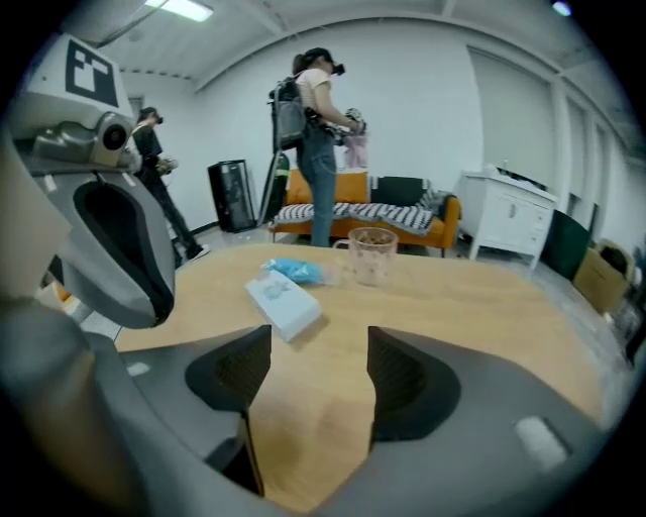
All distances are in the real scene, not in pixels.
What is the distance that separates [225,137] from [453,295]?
3.100 metres

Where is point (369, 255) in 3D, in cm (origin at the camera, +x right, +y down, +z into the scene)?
(8.3, 0.2, 25.2)

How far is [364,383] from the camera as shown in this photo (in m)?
0.135

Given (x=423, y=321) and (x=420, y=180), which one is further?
(x=420, y=180)

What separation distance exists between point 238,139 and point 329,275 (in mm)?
2622

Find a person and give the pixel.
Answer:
(317,132)

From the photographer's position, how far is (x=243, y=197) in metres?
2.074

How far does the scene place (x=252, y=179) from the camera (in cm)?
201.1

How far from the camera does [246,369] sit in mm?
65

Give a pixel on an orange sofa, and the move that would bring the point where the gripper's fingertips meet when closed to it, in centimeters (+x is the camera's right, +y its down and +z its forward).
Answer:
(436, 236), offset (86.9, -18.9, 87.0)

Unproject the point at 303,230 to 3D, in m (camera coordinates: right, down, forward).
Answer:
(-0.159, -0.220, 1.369)

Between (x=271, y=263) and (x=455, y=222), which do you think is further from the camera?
(x=455, y=222)

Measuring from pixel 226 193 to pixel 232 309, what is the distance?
2245 millimetres

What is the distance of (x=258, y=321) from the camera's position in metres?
0.217

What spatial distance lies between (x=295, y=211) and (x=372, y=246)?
47.87 inches

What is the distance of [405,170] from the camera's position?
1.374 m

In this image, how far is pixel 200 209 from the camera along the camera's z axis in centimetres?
231.8

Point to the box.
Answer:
(285, 300)

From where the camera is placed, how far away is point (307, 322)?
0.669 feet
